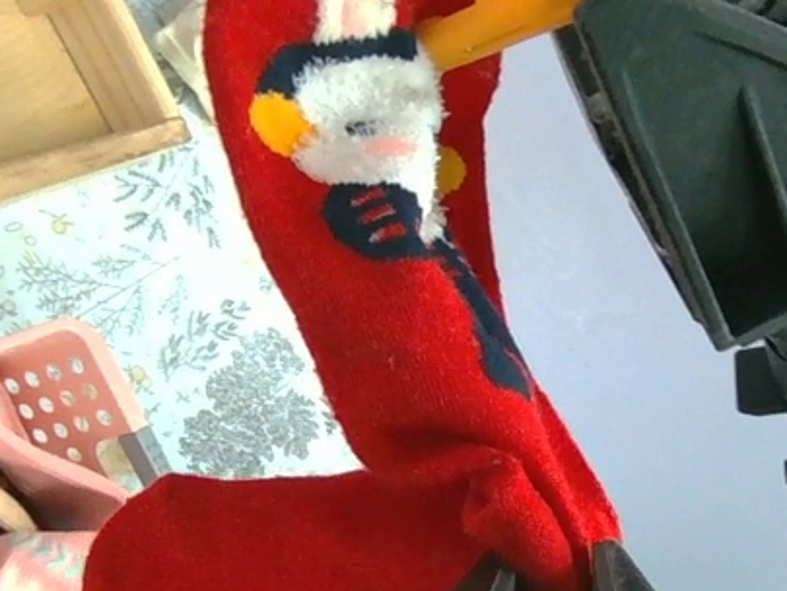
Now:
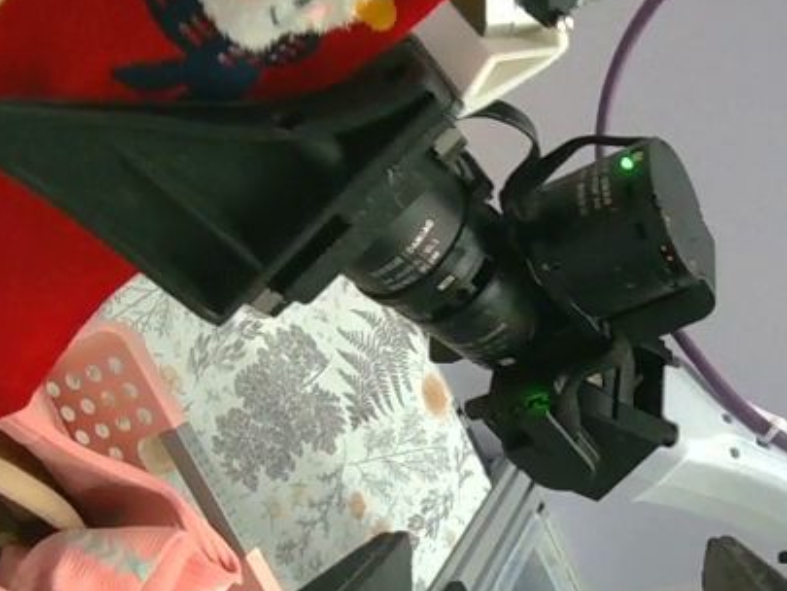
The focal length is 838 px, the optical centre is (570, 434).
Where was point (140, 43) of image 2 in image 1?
moved
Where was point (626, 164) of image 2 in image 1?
moved
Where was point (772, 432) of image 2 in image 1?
moved
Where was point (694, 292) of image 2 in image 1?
moved
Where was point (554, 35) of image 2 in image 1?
moved
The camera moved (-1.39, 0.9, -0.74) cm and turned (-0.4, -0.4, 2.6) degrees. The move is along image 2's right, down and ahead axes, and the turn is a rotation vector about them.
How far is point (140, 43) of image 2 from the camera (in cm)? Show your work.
Same point in image 1: it moved, so can't triangulate
Depth: about 21.2 cm
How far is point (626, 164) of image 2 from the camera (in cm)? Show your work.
Same point in image 1: it moved, so can't triangulate
Depth: about 29.8 cm
